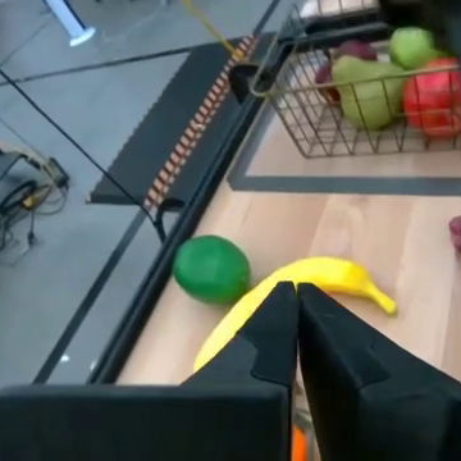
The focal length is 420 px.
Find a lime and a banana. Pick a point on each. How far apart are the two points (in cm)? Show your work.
Lime: pixel (210, 266), depth ≈ 39.5 cm
Banana: pixel (338, 275), depth ≈ 37.3 cm
Gap across the image ≈ 11.8 cm
Depth gap = 39.5 - 37.3 = 2.2 cm
Distance = √(gap across the image² + depth gap²) = √(11.8² + 2.2²) = 12.0 cm
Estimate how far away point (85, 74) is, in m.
3.484
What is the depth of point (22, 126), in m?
3.297
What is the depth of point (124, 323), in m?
0.448
